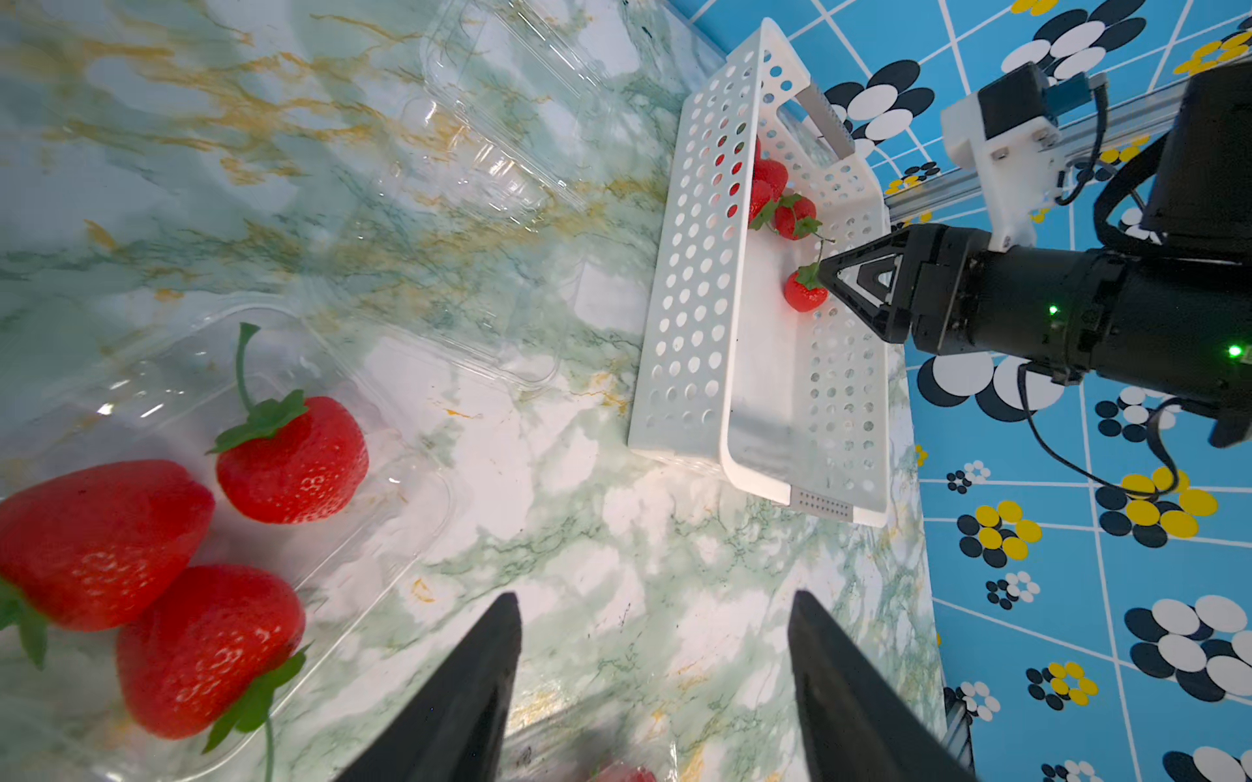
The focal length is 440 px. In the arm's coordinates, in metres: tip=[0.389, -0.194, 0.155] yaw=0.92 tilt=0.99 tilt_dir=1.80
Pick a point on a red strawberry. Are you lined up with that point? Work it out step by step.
Red strawberry: pixel (206, 650)
Going straight down, the gripper lands at: (426, 546)
Gap right in the image ≈ -0.066 m
Gap up in the image ≈ -0.017 m
Image right, in the arm's axes = (cos(yaw), sin(yaw)) = (cos(0.92), sin(0.92)) = (0.606, 0.796)
Image up, in the arm's axes = (-sin(yaw), cos(yaw)) = (-0.796, 0.606)
Move = gap right * image right + gap up * image up = -0.066 * (0.606, 0.796) + (-0.017) * (-0.796, 0.606) = (-0.026, -0.063) m
Target = tip + move = (0.389, -0.194) + (-0.026, -0.063) = (0.363, -0.257) m
Distance to move = sqrt((-0.026)^2 + (-0.063)^2) = 0.068 m
Lined up (within 0.02 m)? 0.068 >= 0.02, so no
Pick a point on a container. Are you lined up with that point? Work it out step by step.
Container: pixel (150, 405)
Going straight down, the gripper lands at: (426, 546)
Gap right in the image ≈ -0.090 m
Gap up in the image ≈ 0.049 m
Image right, in the arm's axes = (cos(yaw), sin(yaw)) = (cos(0.92), sin(0.92)) = (0.606, 0.796)
Image up, in the arm's axes = (-sin(yaw), cos(yaw)) = (-0.796, 0.606)
Move = gap right * image right + gap up * image up = -0.090 * (0.606, 0.796) + 0.049 * (-0.796, 0.606) = (-0.094, -0.042) m
Target = tip + move = (0.389, -0.194) + (-0.094, -0.042) = (0.295, -0.236) m
Distance to move = sqrt((-0.094)^2 + (-0.042)^2) = 0.103 m
Lined up (within 0.02 m)? 0.103 >= 0.02, so no
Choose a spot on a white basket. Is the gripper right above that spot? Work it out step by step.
White basket: pixel (763, 384)
Going straight down, the gripper lands at: (426, 546)
Gap right in the image ≈ 0.264 m
Gap up in the image ≈ 0.102 m
Image right, in the arm's axes = (cos(yaw), sin(yaw)) = (cos(0.92), sin(0.92)) = (0.606, 0.796)
Image up, in the arm's axes = (-sin(yaw), cos(yaw)) = (-0.796, 0.606)
Move = gap right * image right + gap up * image up = 0.264 * (0.606, 0.796) + 0.102 * (-0.796, 0.606) = (0.079, 0.272) m
Target = tip + move = (0.389, -0.194) + (0.079, 0.272) = (0.468, 0.078) m
Distance to move = sqrt(0.079^2 + 0.272^2) = 0.283 m
Lined up (within 0.02 m)? 0.283 >= 0.02, so no
